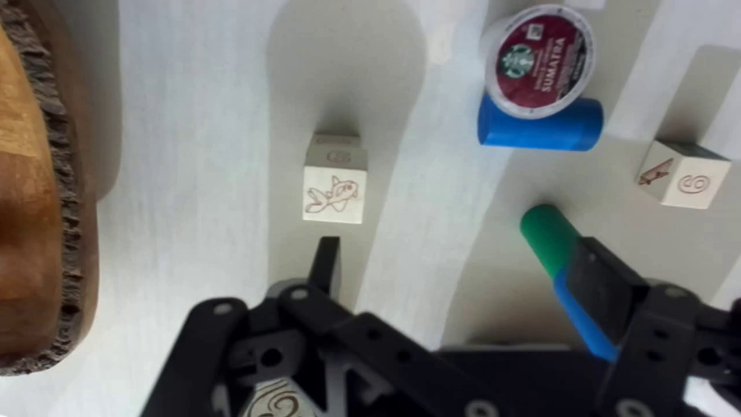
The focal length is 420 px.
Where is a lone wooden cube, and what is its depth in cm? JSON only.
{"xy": [686, 175], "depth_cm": 23.6}
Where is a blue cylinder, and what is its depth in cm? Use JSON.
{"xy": [538, 124], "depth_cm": 21.9}
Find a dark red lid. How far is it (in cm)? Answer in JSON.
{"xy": [541, 61], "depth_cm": 19.1}
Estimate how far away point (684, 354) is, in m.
0.086
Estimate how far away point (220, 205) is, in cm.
27.2
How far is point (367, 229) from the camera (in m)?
0.283
